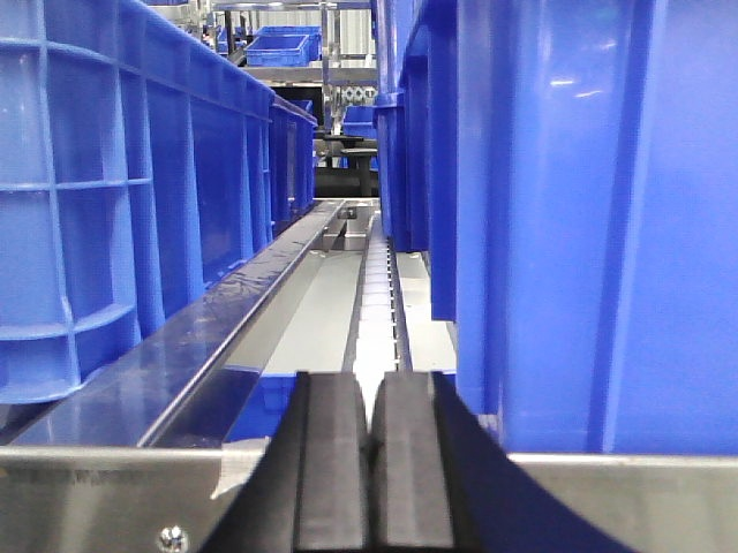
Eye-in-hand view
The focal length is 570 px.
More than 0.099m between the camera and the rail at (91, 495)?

Yes

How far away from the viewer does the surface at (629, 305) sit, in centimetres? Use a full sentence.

The estimated depth of the surface at (629, 305) from the camera is 17.4cm.

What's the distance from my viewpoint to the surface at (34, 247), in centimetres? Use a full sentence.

Seen from the camera, the surface at (34, 247) lies at a depth of 21.3cm.

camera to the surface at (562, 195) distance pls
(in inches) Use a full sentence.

The surface at (562, 195) has a depth from the camera of 6.6in.

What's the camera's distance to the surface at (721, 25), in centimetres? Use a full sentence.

In this image, the depth of the surface at (721, 25) is roughly 15.7cm.

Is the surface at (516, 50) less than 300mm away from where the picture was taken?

Yes

